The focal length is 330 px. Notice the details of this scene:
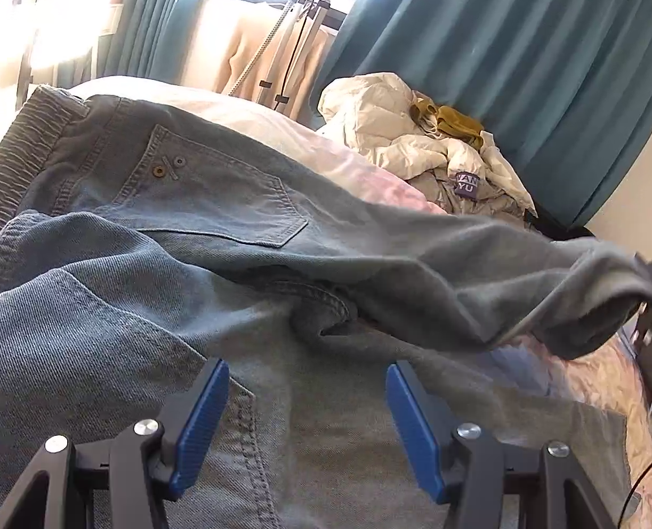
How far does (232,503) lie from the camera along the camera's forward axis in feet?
0.35

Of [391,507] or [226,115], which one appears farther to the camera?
[226,115]

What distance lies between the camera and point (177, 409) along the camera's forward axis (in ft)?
0.26

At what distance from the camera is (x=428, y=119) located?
1.07 metres

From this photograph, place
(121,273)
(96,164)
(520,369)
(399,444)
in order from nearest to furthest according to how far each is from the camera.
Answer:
(121,273) < (399,444) < (96,164) < (520,369)

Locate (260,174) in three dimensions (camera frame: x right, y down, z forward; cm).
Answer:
(-6.2, -8.7, 30.4)

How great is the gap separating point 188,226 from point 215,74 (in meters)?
1.34

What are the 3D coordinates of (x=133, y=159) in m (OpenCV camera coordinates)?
(-0.172, -0.098, 0.249)

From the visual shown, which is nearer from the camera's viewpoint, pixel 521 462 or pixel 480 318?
pixel 521 462

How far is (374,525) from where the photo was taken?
0.479ft

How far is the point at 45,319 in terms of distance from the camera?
0.304 ft

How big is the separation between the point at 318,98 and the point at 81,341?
1.39m

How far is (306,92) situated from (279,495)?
1419 mm

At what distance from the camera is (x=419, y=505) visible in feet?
0.54

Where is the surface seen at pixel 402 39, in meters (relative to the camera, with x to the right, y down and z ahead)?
(0.334, -0.939, 1.108)

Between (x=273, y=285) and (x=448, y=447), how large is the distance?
15.6 centimetres

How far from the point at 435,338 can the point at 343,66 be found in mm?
1284

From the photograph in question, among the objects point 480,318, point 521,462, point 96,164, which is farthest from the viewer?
point 480,318

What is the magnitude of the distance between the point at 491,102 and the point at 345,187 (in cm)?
126.6

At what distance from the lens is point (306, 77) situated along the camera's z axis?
123.2cm

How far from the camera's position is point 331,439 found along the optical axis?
0.18 m

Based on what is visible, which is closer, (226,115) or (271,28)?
(226,115)

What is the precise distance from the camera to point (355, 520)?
0.14m
